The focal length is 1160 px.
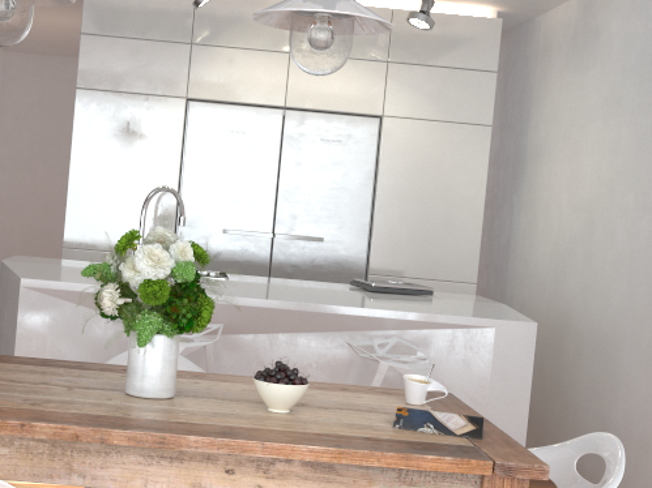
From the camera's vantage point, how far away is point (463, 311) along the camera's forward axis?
501 cm

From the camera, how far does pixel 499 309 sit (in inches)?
203

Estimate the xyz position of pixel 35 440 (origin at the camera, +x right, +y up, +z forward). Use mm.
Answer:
(-650, -442, 2554)

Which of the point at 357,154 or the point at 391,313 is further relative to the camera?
the point at 357,154

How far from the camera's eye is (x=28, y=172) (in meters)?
11.0

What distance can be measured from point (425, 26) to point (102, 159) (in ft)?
6.39

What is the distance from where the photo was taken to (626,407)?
17.0ft

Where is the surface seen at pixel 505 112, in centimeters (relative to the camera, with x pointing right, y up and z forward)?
(113, 83, 751)

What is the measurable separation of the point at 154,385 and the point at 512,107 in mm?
4831

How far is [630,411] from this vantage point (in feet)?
16.8

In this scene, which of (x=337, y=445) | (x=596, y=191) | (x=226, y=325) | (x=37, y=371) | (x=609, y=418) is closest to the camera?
(x=337, y=445)

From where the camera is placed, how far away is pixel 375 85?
22.0 ft

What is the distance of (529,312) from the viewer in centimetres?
664

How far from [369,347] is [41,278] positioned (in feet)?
4.54

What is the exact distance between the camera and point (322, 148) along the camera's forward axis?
6.68 meters

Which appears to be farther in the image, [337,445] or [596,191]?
[596,191]

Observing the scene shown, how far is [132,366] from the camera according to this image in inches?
116

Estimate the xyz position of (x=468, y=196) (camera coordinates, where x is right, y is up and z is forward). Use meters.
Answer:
(0.81, 0.27, 6.79)

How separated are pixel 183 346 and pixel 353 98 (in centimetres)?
267

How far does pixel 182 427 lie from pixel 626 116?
136 inches

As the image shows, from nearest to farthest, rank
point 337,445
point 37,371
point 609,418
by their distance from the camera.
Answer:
1. point 337,445
2. point 37,371
3. point 609,418

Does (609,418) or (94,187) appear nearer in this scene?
(609,418)

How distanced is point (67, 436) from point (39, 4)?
4.08 ft
